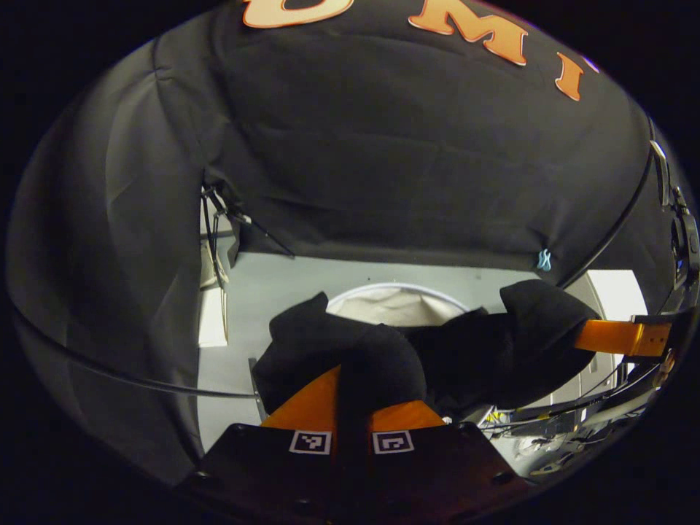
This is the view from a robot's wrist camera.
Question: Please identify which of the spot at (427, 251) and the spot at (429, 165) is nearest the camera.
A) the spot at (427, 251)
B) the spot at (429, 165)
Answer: B) the spot at (429, 165)

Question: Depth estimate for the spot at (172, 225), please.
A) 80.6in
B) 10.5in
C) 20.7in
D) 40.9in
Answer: C) 20.7in

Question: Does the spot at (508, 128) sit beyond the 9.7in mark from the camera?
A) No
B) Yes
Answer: B) Yes

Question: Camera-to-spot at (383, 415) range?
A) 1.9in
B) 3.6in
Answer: B) 3.6in

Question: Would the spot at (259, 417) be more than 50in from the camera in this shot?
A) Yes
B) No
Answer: B) No

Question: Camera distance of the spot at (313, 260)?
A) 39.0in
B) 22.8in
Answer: A) 39.0in

